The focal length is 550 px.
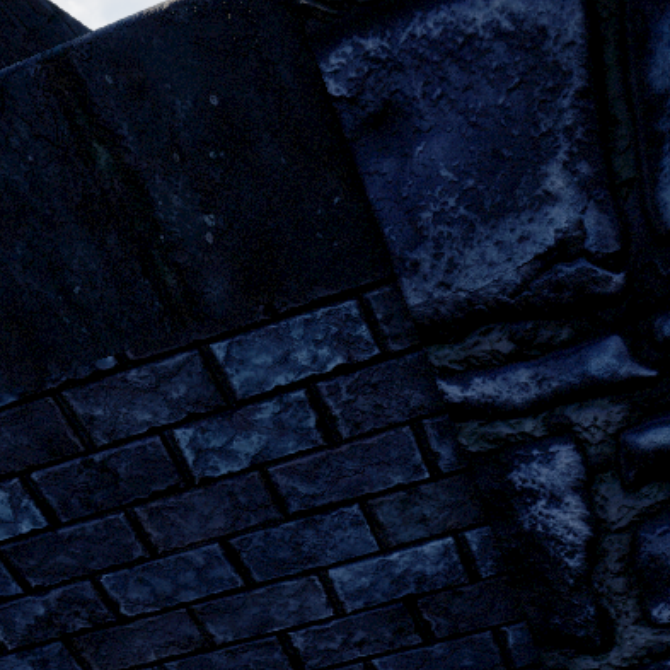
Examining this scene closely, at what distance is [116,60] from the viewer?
0.89m

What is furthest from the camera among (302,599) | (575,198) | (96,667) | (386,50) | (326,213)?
(96,667)

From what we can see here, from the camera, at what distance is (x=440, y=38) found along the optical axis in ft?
2.57

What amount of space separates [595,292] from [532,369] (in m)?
0.18

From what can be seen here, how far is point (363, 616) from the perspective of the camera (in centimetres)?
137

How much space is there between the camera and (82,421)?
1.22 metres

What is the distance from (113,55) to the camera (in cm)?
89

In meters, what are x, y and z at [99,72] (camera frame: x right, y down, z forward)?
(-0.38, -0.44, 0.91)

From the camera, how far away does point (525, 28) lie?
761mm

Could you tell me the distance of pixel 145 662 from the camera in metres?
1.51

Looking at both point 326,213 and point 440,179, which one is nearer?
point 440,179

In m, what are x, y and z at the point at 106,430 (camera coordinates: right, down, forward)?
(-0.46, 0.19, 1.22)

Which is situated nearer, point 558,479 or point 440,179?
point 440,179

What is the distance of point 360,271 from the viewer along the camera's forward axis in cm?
100

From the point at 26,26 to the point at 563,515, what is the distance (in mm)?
2457

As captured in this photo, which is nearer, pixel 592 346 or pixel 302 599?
pixel 592 346

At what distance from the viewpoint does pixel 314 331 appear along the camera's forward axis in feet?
3.50

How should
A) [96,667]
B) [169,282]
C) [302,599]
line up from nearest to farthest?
1. [169,282]
2. [302,599]
3. [96,667]

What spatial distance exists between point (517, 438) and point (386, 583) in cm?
49

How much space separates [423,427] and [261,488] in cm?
38

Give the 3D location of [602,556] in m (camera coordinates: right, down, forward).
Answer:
(0.58, 0.47, 1.18)

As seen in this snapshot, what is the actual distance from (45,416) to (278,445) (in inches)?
18.9

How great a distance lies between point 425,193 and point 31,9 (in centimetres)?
211
